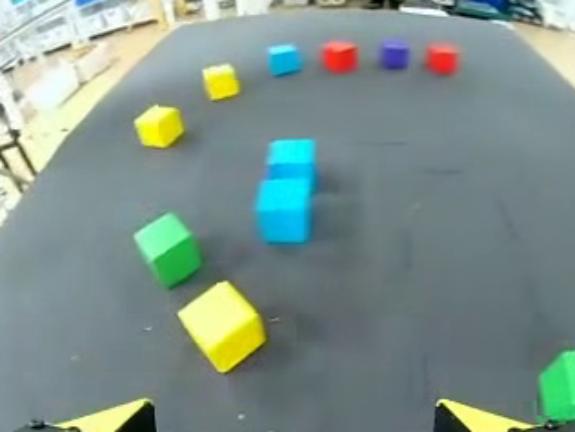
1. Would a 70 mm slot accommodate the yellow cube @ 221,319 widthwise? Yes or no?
Yes.
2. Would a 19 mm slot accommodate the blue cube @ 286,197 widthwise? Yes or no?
No.
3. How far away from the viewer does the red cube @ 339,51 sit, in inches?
~15.9 in.
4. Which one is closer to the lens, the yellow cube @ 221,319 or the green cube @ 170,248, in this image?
The yellow cube.
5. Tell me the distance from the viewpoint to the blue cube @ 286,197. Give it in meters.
~0.239 m.
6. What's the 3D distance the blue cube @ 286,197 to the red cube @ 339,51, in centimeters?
~27.4 cm.
